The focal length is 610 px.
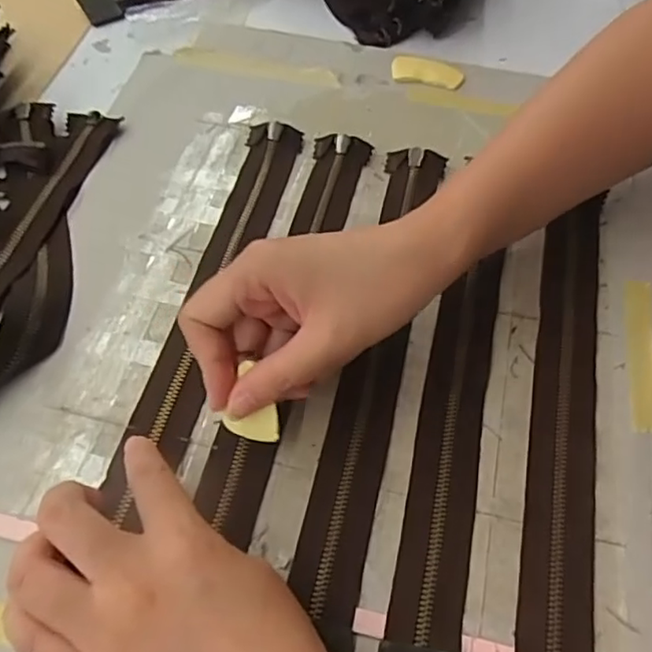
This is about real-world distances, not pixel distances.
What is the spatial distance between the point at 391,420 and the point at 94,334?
17.0cm

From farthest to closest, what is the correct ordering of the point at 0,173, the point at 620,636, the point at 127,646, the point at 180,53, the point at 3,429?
1. the point at 180,53
2. the point at 0,173
3. the point at 3,429
4. the point at 620,636
5. the point at 127,646

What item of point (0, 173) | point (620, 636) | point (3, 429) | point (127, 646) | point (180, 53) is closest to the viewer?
point (127, 646)

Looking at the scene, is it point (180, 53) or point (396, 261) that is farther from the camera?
point (180, 53)

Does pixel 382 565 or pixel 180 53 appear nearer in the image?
pixel 382 565

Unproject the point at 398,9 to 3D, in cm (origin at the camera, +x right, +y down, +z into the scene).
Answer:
(5.6, -24.4, 47.6)

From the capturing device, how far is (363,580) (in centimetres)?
27.2

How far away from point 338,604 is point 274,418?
87 millimetres

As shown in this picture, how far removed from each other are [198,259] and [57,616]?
20.8 centimetres

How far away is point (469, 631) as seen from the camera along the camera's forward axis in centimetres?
26.0

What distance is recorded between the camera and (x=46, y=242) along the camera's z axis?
0.368 m

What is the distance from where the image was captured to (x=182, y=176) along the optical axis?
40.3 cm

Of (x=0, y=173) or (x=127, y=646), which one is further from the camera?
(x=0, y=173)

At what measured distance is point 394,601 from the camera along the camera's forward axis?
266 mm

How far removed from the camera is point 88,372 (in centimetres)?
32.7

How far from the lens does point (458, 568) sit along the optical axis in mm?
274

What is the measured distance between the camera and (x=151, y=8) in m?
0.478

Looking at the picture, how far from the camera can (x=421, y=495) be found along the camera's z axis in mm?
293

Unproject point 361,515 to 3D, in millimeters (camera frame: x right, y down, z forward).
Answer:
(17, 90, 288)

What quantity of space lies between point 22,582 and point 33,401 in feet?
0.374

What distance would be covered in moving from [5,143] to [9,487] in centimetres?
23.3

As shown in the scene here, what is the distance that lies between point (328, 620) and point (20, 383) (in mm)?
197

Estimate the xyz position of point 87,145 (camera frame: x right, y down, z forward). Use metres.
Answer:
(-0.160, -0.121, 0.415)
